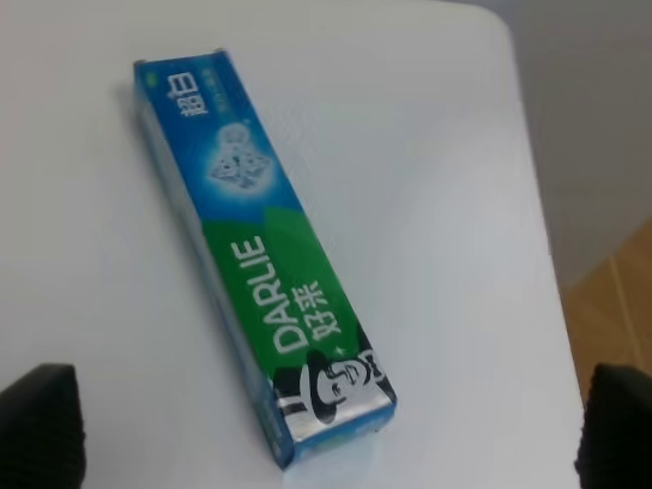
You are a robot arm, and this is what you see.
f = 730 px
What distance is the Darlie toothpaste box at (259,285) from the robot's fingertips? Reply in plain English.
roughly 0.241m
